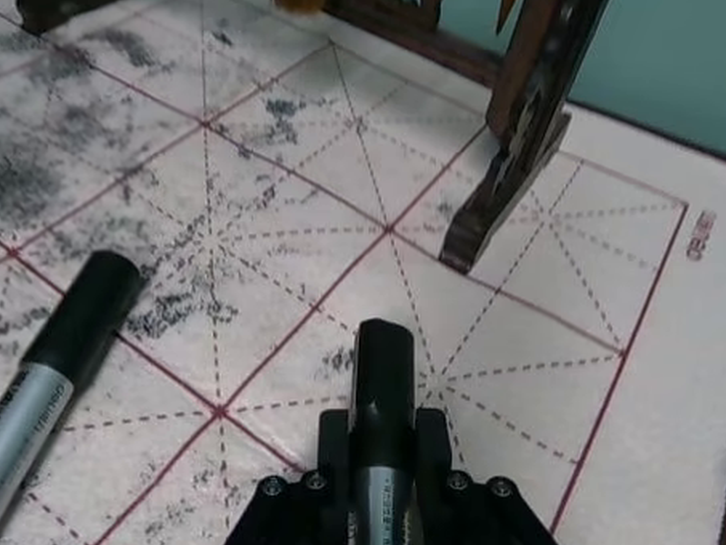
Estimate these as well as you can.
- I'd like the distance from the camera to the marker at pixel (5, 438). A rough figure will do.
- 169 millimetres
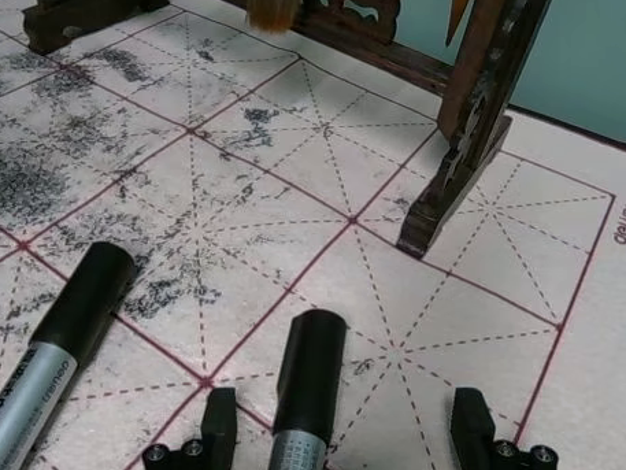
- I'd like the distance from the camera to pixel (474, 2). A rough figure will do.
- 203 millimetres
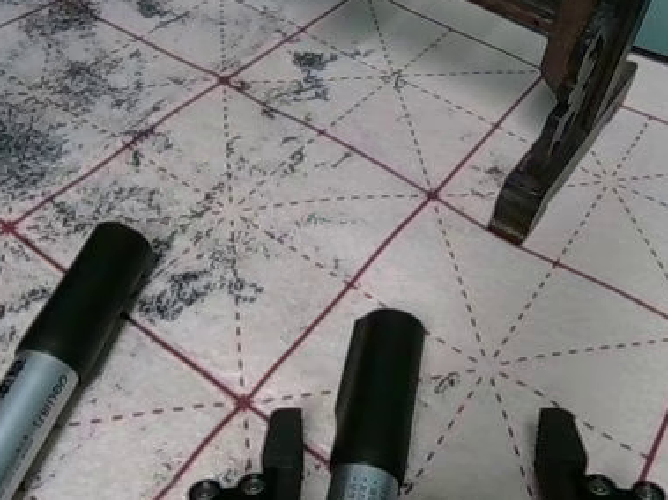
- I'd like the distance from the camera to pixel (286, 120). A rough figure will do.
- 267 millimetres
